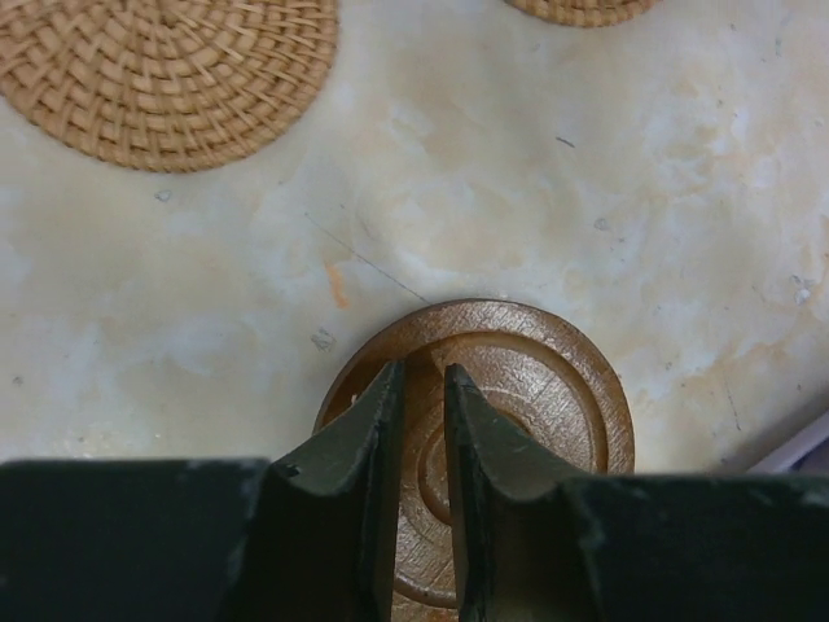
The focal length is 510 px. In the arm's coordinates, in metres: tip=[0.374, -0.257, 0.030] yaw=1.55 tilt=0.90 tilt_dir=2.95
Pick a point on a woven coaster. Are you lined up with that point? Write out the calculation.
Woven coaster: at (150, 84)
Going straight down, the gripper lands at: (419, 374)
Offset right in the picture ≈ -0.076 m
Offset up in the picture ≈ 0.081 m
Picture right, in the arm's axes = (cos(yaw), sin(yaw)) = (cos(1.55), sin(1.55)) = (0.021, 1.000)
Picture up, in the arm's axes = (-sin(yaw), cos(yaw)) = (-1.000, 0.021)
Move = offset right * picture right + offset up * picture up = -0.076 * (0.021, 1.000) + 0.081 * (-1.000, 0.021) = (-0.083, -0.074) m
Goal = tip + move = (0.374, -0.257) + (-0.083, -0.074) = (0.291, -0.331) m
Distance to move = sqrt((-0.083)^2 + (-0.074)^2) = 0.111 m
Lined up (within 0.02 m)? 0.111 >= 0.02, so no
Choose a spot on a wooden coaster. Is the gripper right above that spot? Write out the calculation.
Wooden coaster: at (534, 366)
Going straight down, the gripper lands at: (419, 374)
Offset right in the picture ≈ 0.037 m
Offset up in the picture ≈ 0.002 m
Picture right, in the arm's axes = (cos(yaw), sin(yaw)) = (cos(1.55), sin(1.55)) = (0.021, 1.000)
Picture up, in the arm's axes = (-sin(yaw), cos(yaw)) = (-1.000, 0.021)
Move = offset right * picture right + offset up * picture up = 0.037 * (0.021, 1.000) + 0.002 * (-1.000, 0.021) = (-0.001, 0.037) m
Goal = tip + move = (0.374, -0.257) + (-0.001, 0.037) = (0.373, -0.220) m
Distance to move = sqrt((-0.001)^2 + 0.037^2) = 0.037 m
Lined up (within 0.02 m)? 0.037 >= 0.02, so no
